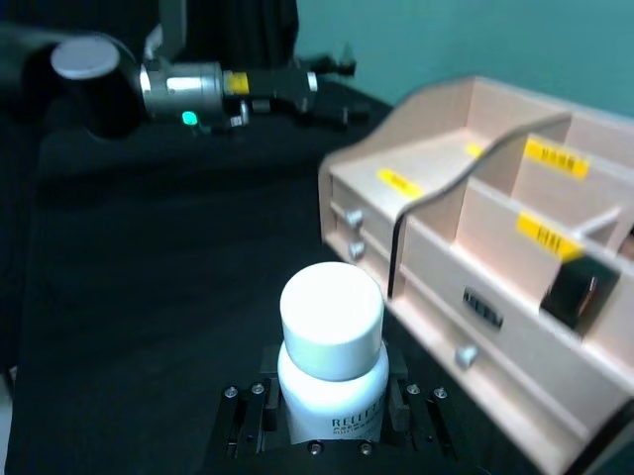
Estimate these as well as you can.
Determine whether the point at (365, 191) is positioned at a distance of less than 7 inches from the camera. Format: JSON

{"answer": false}

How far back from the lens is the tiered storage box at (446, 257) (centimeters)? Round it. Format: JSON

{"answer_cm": 25}

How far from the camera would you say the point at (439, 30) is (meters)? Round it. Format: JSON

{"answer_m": 0.58}

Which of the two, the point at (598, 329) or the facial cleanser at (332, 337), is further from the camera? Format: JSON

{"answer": "point at (598, 329)"}

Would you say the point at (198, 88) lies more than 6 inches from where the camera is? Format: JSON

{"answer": true}

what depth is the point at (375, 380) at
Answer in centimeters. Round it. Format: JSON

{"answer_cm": 13}

